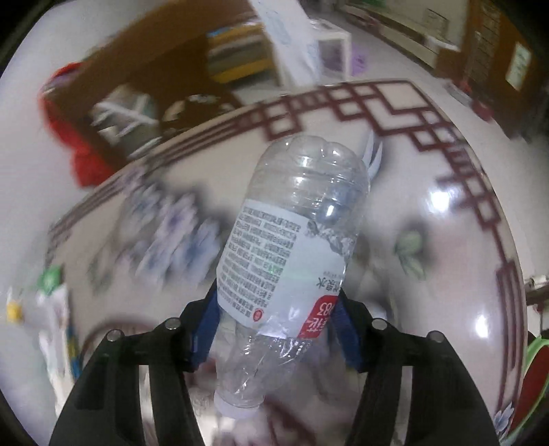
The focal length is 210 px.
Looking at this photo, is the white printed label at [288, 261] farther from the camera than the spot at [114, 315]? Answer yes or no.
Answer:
No.
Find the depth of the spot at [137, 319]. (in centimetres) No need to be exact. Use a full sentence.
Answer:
The range from the camera to the spot at [137, 319] is 18 centimetres.
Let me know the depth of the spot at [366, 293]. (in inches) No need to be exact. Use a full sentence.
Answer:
Seen from the camera, the spot at [366, 293] lies at a depth of 6 inches.
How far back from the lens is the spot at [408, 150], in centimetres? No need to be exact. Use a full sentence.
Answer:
In camera coordinates, the spot at [408, 150] has a depth of 17 centimetres.
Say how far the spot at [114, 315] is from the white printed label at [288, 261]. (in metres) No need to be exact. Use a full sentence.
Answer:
The white printed label at [288, 261] lies at a distance from the spot at [114, 315] of about 0.25 metres.
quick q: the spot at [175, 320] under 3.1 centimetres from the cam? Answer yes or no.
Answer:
No.
